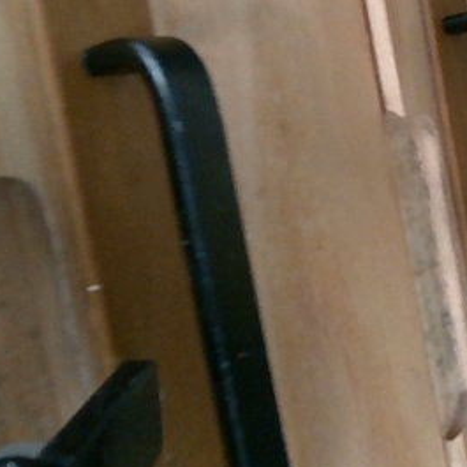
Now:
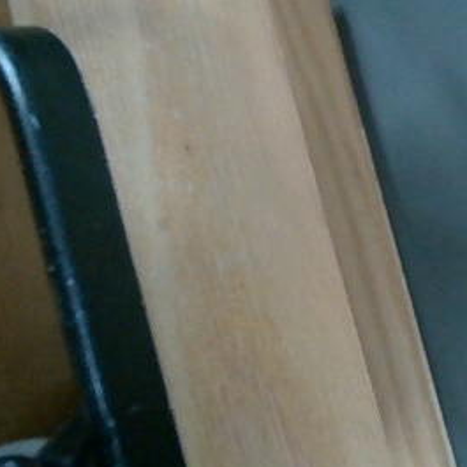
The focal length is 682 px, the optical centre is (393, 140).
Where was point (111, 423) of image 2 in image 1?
on the gripper
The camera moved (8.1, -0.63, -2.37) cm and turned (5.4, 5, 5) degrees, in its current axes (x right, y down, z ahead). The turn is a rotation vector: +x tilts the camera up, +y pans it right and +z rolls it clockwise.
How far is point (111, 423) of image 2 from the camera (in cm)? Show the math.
Match in image 1: it moves with the camera, so can't triangulate
Depth by eye ≈ 10.9 cm
